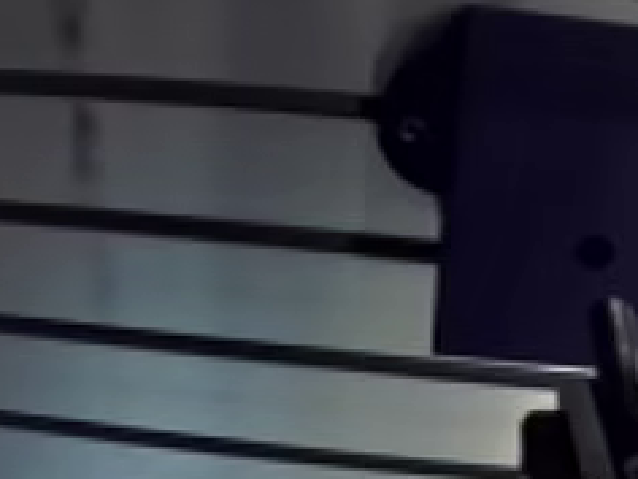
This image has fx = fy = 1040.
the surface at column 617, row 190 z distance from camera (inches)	10
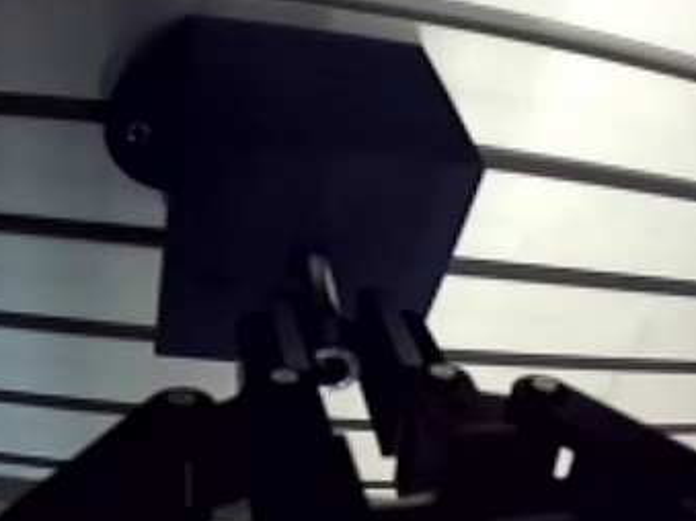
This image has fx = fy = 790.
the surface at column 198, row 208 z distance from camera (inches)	7
